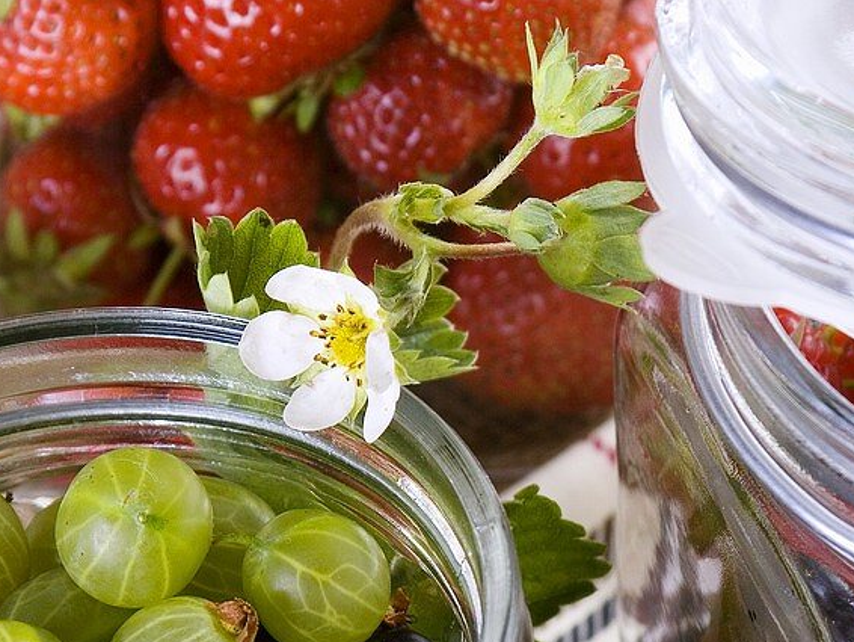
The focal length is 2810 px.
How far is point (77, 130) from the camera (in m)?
0.40
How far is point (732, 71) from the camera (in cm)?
29.4
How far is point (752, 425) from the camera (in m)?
0.32
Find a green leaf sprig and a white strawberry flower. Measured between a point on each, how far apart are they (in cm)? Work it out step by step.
Green leaf sprig: pixel (433, 222), depth ≈ 31.1 cm
White strawberry flower: pixel (325, 351), depth ≈ 30.5 cm
Offset across the image ≈ 1.9 cm
Depth offset = 31.1 - 30.5 = 0.6 cm
Total distance = √(offset across the image² + depth offset²) = √(1.9² + 0.6²) = 2.0 cm
